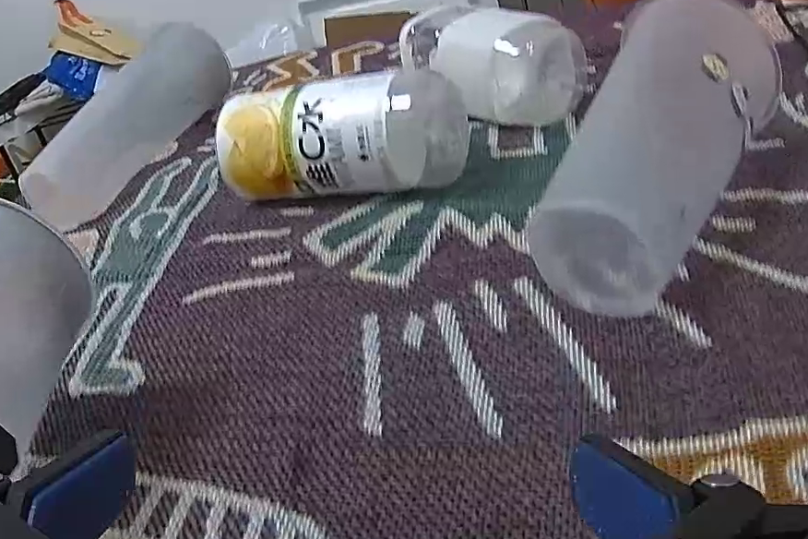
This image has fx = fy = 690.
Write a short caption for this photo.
Frosted cups and clear plastic containers lie scattered on a patterned cloth in front of a gripper.

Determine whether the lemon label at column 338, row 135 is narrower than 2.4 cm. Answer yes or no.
no

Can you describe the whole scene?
Several frosted, translucent cups lie on a purple woven cloth decorated with green, orange and whitish designs. Among them are a clear bottle with a yellow and white label and another clear plastic container. Two dark gripper fingers with blue pads reach in from the bottom, and some clutter is visible in the background at the upper left.

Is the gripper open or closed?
The gripper is open, with its two blue-padded fingers spread well apart.

